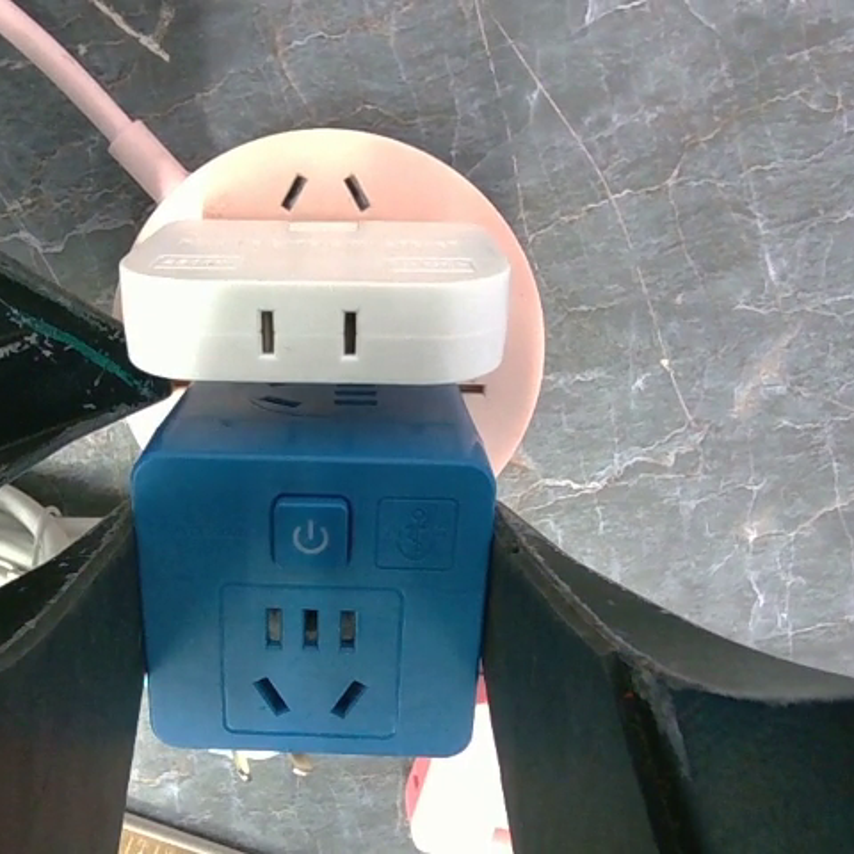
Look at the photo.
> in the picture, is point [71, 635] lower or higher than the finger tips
lower
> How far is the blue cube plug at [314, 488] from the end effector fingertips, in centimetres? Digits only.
2.6
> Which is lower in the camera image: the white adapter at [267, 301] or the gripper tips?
the gripper tips
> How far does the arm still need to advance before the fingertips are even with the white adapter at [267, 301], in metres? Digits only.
0.012
